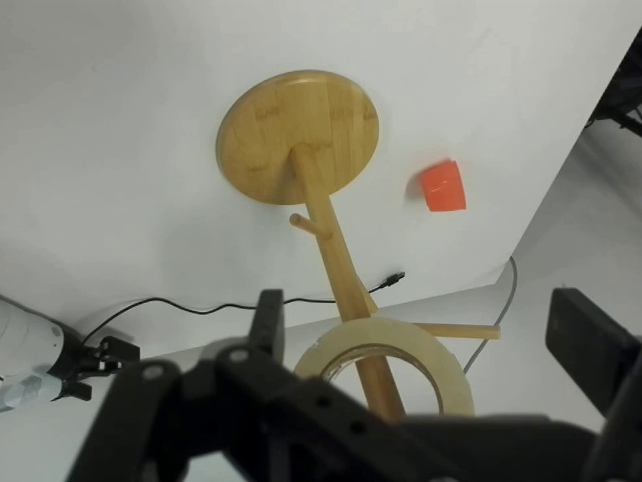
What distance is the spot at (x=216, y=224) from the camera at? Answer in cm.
56.5 cm
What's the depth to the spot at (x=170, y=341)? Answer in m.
0.751 m
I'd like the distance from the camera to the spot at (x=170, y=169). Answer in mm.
484 mm
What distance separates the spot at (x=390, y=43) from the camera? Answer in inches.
17.1 in
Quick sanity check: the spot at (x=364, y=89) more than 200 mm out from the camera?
Yes
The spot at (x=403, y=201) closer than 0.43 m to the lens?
No
